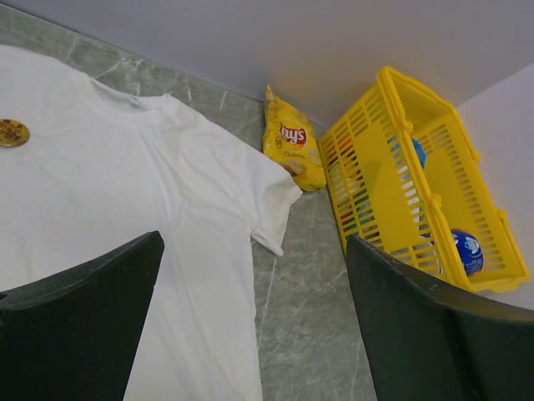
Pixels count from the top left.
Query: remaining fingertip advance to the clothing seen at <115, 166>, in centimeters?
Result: 26.6 centimeters
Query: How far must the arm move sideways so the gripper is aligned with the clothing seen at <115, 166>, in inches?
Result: 8.8 inches to the left
